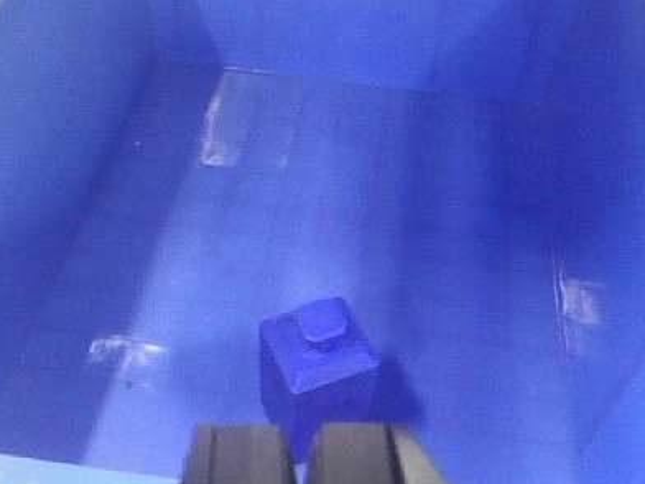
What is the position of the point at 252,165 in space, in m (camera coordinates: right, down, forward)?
(-0.050, -0.055, 0.576)

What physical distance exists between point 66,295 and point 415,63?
0.324m

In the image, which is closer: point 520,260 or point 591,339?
point 591,339

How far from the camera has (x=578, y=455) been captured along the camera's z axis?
0.421 metres

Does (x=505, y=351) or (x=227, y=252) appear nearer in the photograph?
(x=505, y=351)

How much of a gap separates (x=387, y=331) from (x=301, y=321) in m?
0.118

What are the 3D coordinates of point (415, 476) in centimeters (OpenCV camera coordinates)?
(1.1, 2.8, 9.7)

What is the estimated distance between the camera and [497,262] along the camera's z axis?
523mm

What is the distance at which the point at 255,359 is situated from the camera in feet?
1.484

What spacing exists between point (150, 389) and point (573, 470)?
0.225 meters

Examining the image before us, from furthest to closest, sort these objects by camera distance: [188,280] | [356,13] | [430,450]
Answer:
[356,13] → [188,280] → [430,450]

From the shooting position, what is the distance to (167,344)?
457 mm

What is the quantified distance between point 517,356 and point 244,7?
1.099 ft

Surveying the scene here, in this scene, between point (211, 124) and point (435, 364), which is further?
point (211, 124)

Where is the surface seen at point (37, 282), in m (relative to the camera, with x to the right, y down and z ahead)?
(-0.165, 0.023, 0.464)

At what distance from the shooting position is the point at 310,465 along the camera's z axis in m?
0.101

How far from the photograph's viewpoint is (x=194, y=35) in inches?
25.20

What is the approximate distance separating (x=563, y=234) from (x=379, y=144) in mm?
152

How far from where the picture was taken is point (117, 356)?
0.448 meters

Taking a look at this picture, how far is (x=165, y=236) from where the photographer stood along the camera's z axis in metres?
0.521

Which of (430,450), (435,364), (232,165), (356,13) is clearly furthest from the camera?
(356,13)

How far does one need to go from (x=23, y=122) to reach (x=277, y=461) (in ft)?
1.239

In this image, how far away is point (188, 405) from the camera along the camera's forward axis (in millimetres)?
427
